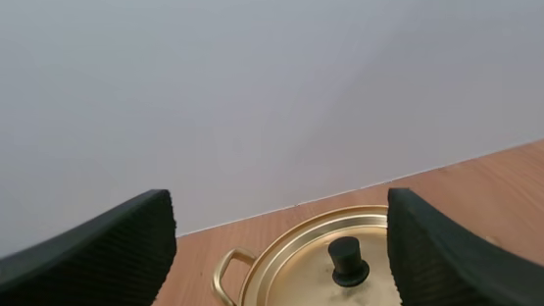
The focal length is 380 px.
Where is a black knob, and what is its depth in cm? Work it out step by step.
Pixel: (351, 270)
Edges: (333, 263), (362, 259)
Size in the image = sqrt((362 - 333)^2 + (263 - 259)^2) = 29 px
Physical size ≈ 2.1 cm
Distance from the camera = focal length * physical size / size in the image = 380 * 2.1 / 29 = 27.5 cm
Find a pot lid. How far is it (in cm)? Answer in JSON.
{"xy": [301, 299], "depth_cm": 26.5}
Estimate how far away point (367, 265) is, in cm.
27.3
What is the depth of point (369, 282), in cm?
26.1
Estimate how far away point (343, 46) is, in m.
0.462
